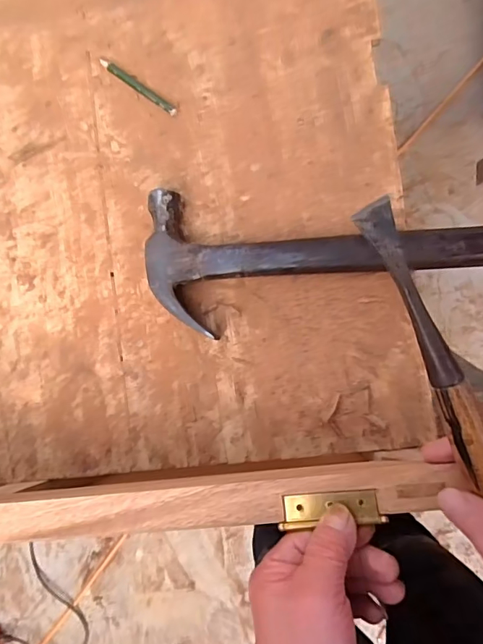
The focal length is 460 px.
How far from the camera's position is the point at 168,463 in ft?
1.39

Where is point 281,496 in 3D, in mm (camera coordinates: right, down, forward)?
(27, 118, 312)

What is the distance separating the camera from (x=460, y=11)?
3.716 feet

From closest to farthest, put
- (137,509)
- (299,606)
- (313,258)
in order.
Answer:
1. (299,606)
2. (137,509)
3. (313,258)

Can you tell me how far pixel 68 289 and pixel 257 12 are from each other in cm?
31.0

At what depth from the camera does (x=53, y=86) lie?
448 mm

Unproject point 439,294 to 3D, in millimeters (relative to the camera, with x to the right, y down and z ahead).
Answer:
(478, -67, 1112)

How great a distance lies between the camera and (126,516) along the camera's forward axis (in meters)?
0.32

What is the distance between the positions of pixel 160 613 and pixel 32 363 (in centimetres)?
99.5

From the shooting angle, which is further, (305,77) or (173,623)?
(173,623)

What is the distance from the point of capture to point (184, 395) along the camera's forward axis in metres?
0.42

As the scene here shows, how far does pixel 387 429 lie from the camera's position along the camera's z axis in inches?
15.58

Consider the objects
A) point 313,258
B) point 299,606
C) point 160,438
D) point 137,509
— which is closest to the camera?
point 299,606

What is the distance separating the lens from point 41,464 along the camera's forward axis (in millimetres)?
442

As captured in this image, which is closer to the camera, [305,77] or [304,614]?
[304,614]

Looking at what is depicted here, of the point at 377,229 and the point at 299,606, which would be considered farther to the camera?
the point at 299,606

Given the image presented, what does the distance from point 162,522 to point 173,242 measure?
224mm

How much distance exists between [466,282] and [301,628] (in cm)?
100.4

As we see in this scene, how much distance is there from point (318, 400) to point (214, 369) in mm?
97

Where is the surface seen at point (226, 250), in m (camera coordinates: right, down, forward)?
(-0.013, -0.062, 0.396)

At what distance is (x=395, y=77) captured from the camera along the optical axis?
1173 mm

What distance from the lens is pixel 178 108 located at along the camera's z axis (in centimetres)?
42.8

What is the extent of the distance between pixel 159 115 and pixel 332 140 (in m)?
0.16
